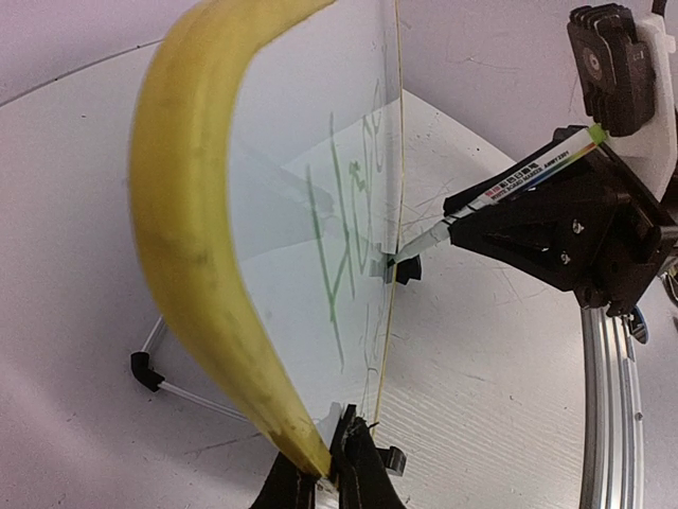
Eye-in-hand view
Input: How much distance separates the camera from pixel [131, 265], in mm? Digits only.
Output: 228
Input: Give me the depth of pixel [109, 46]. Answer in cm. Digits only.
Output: 40
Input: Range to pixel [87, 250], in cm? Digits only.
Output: 22
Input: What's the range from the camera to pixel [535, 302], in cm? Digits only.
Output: 36
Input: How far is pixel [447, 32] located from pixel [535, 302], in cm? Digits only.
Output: 49
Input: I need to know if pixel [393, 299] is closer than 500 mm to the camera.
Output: Yes
